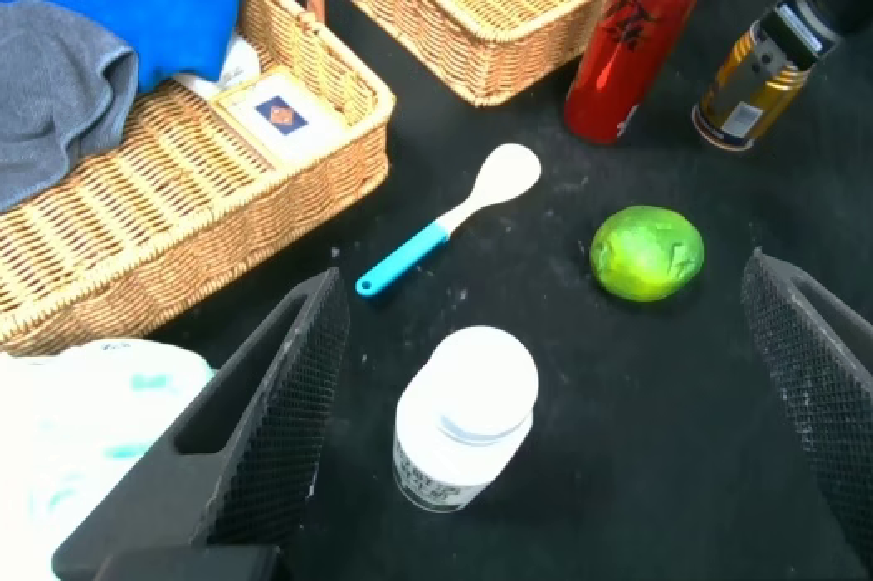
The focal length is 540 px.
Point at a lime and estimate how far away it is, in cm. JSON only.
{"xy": [649, 251], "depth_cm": 34.8}
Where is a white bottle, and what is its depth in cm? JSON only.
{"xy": [462, 414], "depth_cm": 18.3}
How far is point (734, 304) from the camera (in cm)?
41.0
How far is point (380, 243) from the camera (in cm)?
37.2
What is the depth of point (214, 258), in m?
0.312
